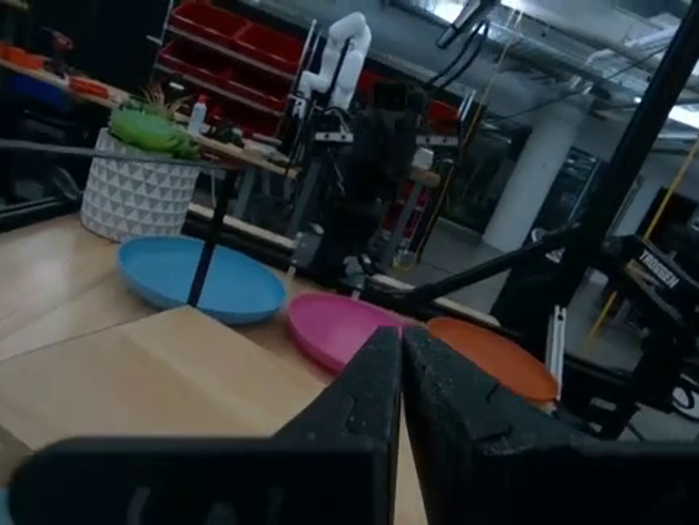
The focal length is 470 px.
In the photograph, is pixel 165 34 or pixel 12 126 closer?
pixel 12 126

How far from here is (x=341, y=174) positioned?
0.620m

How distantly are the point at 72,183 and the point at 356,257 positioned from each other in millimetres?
431

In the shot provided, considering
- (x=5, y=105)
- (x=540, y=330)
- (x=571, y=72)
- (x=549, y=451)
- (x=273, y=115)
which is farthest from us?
(x=571, y=72)

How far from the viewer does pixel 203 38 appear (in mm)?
3385

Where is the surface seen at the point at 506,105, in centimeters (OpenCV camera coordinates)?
(149.8, -149.4, 445.7)

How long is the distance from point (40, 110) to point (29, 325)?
2.745 m

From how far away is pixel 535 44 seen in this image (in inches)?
169.33

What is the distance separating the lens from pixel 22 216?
0.573 metres

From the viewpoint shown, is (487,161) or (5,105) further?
(487,161)

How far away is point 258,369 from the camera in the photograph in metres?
0.392

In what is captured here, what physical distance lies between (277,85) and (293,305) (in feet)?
10.351

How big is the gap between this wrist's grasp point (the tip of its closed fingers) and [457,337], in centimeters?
63.8

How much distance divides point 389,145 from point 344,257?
23.0cm

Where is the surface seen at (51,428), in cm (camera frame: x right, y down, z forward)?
(-16.3, 9.0, 26.0)

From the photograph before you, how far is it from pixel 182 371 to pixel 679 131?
504.1cm

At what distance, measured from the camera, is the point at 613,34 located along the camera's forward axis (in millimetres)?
3761

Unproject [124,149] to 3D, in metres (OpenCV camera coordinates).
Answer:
(-0.280, -0.141, 0.595)

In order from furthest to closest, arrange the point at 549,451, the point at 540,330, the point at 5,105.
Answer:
the point at 5,105, the point at 540,330, the point at 549,451

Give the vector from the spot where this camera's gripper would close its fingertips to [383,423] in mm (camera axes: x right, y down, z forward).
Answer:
(-9, 1, -47)

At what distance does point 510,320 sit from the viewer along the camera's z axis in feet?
2.963

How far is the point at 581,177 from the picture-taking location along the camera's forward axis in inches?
175.25

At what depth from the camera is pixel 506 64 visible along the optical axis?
4416 mm

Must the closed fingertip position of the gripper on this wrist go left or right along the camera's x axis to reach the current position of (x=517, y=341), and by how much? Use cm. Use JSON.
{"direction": "right", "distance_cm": 29.7}

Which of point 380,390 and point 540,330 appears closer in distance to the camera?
point 380,390

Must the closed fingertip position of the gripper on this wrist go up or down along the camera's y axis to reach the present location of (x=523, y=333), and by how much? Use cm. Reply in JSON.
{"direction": "down", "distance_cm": 10.9}

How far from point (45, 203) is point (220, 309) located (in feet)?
1.030
